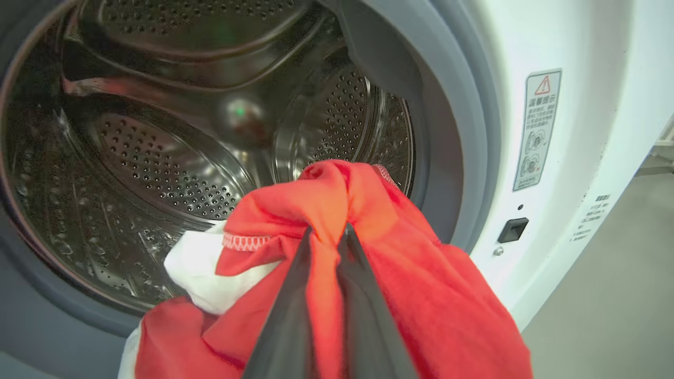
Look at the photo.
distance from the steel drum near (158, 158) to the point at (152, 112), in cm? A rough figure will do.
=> 6
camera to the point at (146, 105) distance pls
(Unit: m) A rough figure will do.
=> 0.34
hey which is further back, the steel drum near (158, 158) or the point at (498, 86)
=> steel drum near (158, 158)
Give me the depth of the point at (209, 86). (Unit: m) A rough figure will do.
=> 0.35
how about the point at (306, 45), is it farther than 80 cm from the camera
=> nope
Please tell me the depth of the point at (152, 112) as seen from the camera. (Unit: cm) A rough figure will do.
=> 35
